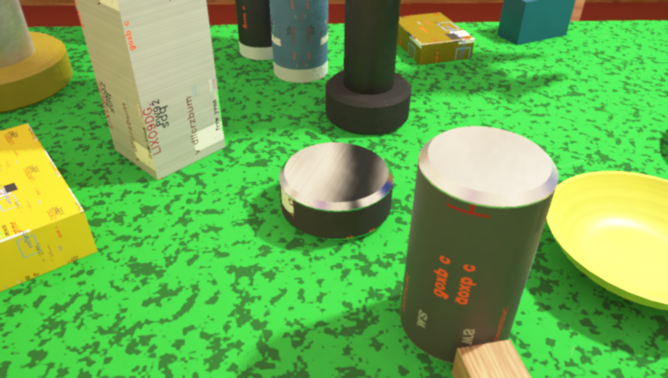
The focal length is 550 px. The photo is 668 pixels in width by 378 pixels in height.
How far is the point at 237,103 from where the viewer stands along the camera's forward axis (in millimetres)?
559

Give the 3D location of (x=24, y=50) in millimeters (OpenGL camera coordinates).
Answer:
(-313, 140, -553)

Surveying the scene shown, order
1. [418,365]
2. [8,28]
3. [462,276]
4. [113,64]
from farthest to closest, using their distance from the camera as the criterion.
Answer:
[8,28] > [113,64] > [418,365] > [462,276]

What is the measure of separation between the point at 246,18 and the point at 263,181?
253 mm

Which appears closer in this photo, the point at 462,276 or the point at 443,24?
the point at 462,276

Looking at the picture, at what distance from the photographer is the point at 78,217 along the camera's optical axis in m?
0.361

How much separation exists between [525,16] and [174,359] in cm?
57.0

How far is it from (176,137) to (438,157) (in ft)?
0.845

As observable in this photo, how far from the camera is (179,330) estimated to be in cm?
33.0

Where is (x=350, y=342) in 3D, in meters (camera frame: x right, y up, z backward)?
(0.010, -0.091, -0.324)

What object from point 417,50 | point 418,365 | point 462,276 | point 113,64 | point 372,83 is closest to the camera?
point 462,276

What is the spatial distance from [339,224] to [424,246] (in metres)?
0.113

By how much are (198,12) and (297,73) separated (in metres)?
0.191

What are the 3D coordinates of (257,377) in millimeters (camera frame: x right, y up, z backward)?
(-43, -105, -305)

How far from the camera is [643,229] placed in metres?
0.402

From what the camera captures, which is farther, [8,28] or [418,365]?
[8,28]

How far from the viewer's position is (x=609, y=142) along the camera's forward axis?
0.507m

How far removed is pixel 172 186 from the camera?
0.446 m

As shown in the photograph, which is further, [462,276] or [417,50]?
[417,50]

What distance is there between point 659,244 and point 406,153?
206 millimetres

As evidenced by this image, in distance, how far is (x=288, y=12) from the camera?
21.82 inches

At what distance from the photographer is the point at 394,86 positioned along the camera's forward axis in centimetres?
51.6

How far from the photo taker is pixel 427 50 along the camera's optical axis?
0.629 metres
